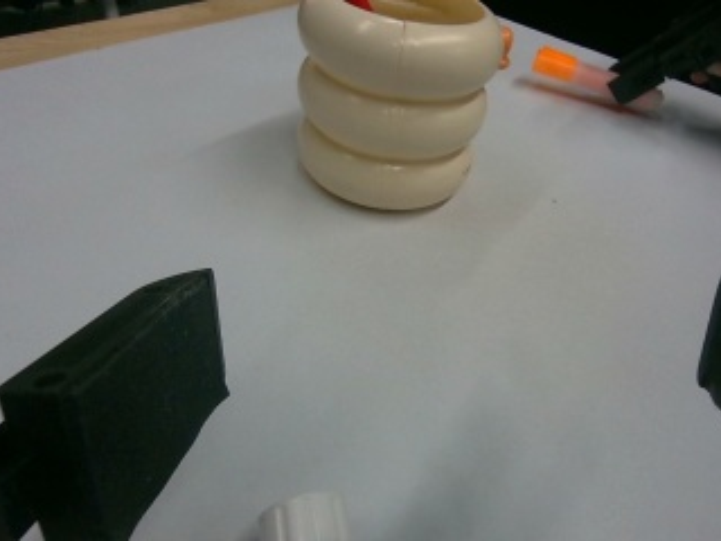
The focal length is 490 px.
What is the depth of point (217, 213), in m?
0.250
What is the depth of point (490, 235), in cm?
27.5
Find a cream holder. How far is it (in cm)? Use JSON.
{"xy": [399, 66], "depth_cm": 21.4}
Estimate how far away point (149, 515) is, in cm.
14.7
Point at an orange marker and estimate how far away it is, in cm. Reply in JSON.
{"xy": [559, 64], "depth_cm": 41.9}
